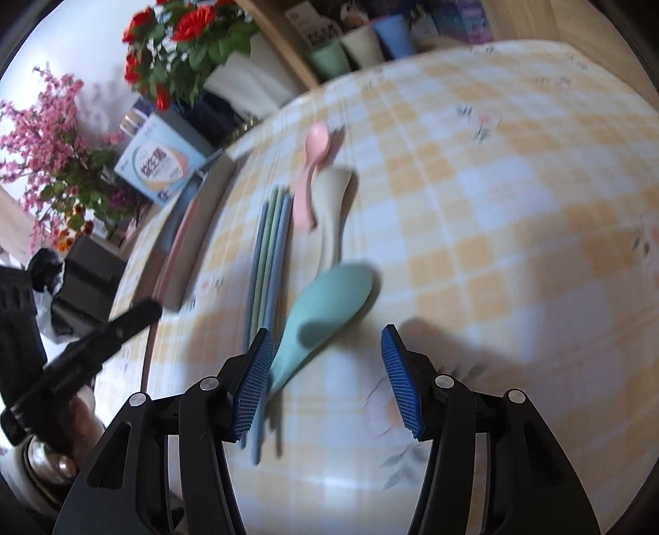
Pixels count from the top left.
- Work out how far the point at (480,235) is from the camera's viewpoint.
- 12.7 cm.
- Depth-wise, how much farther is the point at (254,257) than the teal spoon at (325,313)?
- 7.6 cm.
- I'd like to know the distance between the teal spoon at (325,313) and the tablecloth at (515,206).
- 13.3 cm.
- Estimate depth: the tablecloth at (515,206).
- 12.0 cm.
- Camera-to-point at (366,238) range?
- 17.2 cm.
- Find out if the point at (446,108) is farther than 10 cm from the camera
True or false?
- True.
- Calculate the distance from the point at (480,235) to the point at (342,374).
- 11.3 cm.
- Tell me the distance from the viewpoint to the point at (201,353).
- 20.7 cm.
